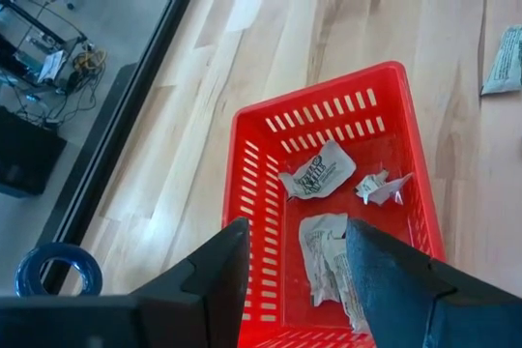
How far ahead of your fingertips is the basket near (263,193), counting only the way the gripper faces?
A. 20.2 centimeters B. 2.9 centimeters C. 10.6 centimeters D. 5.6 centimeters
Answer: C. 10.6 centimeters
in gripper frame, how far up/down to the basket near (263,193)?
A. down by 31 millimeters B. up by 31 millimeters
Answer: A. down by 31 millimeters
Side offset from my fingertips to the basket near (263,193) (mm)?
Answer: left by 15 millimeters
